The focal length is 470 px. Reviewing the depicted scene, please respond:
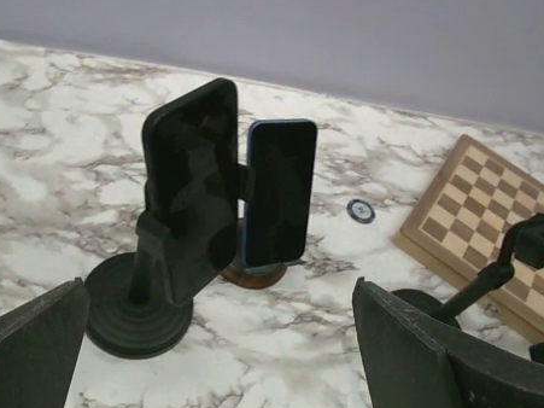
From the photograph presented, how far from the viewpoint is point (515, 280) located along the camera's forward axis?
2.015 ft

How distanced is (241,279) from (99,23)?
1.378 ft

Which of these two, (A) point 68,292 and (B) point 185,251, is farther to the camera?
(B) point 185,251

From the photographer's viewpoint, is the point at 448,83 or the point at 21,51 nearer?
the point at 21,51

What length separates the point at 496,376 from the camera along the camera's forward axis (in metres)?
0.077

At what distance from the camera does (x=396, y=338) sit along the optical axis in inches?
4.39

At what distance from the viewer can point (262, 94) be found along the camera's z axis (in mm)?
742

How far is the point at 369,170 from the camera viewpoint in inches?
27.64

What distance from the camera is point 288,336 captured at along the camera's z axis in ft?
1.614

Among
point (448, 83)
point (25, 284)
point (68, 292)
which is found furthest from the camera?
point (448, 83)

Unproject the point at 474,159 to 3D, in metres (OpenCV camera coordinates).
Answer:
(0.313, -0.067, 0.758)

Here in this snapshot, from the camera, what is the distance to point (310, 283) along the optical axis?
21.42 inches

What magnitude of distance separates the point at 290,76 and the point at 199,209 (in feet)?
1.704

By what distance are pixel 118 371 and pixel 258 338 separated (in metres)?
0.142

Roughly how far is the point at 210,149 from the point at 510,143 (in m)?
0.751

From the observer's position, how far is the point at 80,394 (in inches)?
15.40

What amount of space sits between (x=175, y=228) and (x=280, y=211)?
0.641ft

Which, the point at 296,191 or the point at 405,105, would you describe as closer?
the point at 296,191

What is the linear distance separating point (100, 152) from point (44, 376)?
0.494 metres

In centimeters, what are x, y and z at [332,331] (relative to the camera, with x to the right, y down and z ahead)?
(6.5, 13.9, 51.1)

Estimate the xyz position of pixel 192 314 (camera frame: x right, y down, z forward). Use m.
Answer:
(-0.080, 0.111, 0.466)

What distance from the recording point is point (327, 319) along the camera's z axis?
1.706 feet

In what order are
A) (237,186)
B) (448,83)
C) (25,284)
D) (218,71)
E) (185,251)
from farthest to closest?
(448,83)
(218,71)
(25,284)
(237,186)
(185,251)
